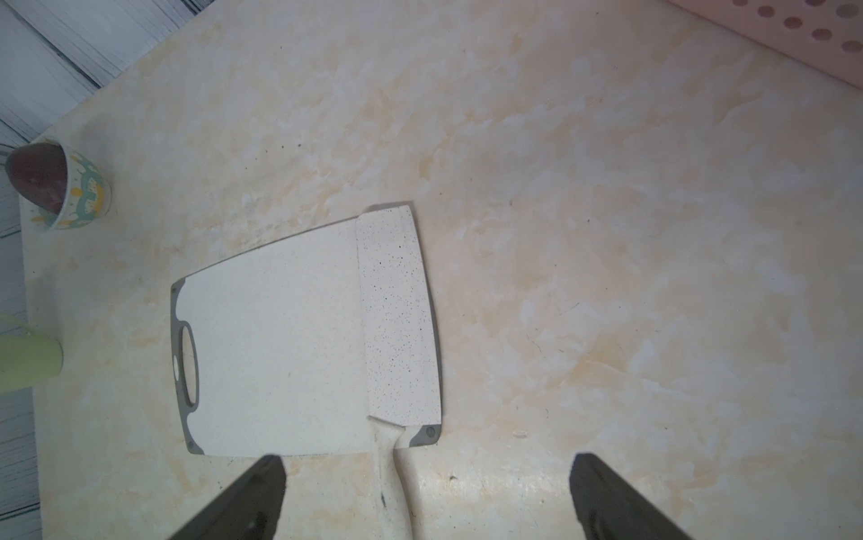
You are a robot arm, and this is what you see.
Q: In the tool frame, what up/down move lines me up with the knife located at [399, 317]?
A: 6.2 centimetres down
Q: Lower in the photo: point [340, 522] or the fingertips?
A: point [340, 522]
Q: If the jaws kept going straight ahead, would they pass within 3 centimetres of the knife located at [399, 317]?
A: no
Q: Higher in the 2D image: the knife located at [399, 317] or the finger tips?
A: the knife located at [399, 317]
